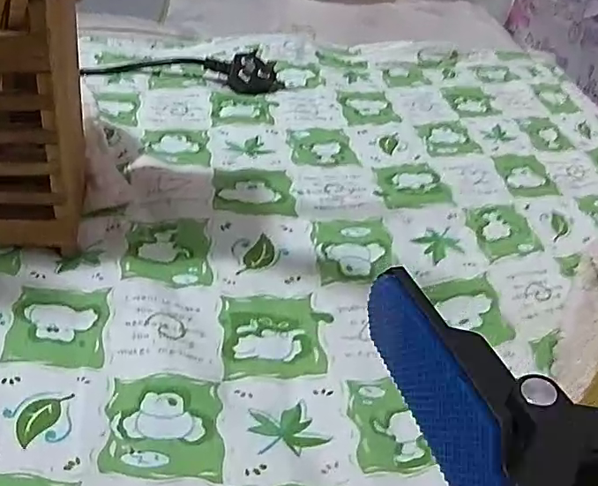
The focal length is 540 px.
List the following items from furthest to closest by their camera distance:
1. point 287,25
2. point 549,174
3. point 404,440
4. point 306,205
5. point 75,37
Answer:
point 287,25 → point 549,174 → point 306,205 → point 75,37 → point 404,440

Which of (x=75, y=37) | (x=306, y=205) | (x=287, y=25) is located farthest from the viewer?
(x=287, y=25)

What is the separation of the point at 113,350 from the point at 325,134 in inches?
8.00

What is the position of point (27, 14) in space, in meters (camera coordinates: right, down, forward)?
(-0.096, -0.081, 0.165)

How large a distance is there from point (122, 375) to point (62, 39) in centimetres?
14.0

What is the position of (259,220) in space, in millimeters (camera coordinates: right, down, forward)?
(-20, -12, 282)

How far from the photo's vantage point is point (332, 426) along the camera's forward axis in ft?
0.664

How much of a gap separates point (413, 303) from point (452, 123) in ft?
0.993

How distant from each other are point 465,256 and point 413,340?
18.8 cm

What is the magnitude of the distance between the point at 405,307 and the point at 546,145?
12.66 inches

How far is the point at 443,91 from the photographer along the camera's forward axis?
0.418 m

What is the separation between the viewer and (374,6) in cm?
58.6

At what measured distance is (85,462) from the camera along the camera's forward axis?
174mm

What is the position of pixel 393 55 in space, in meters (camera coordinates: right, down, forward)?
(0.090, -0.160, 0.459)

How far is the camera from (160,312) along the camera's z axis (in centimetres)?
22.9

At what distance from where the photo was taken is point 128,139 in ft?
1.034

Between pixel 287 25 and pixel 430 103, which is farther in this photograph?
pixel 287 25

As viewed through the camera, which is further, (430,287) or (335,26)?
(335,26)

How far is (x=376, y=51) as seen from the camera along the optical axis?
46.3cm

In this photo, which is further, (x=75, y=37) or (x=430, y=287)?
(x=430, y=287)

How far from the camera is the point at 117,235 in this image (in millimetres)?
260

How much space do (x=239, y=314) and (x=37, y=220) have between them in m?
0.102

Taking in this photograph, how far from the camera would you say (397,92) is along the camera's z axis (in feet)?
1.340
